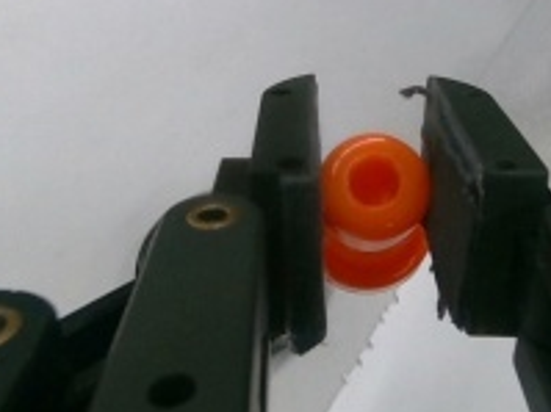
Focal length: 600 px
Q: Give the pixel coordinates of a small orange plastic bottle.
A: <375, 186>
